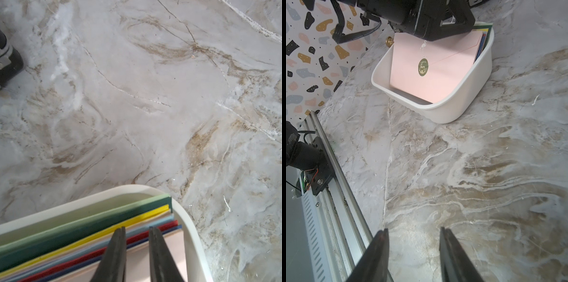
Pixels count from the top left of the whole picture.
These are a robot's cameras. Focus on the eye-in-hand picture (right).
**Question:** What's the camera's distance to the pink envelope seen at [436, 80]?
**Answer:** about 30.4 centimeters

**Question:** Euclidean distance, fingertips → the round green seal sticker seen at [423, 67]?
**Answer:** about 29.7 centimeters

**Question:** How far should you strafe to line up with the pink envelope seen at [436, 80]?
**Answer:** right: 3.9 centimeters

